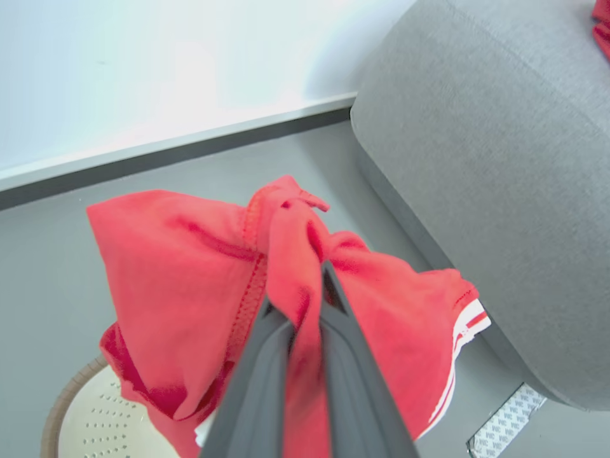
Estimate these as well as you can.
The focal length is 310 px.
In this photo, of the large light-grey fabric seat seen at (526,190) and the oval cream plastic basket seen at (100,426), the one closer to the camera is the oval cream plastic basket.
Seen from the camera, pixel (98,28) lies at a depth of 13.7 in.
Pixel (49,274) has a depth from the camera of 16.3 in.
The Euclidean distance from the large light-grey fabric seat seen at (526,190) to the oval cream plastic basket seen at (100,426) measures 19.2 in.
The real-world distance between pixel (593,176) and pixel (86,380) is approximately 19.7 in.
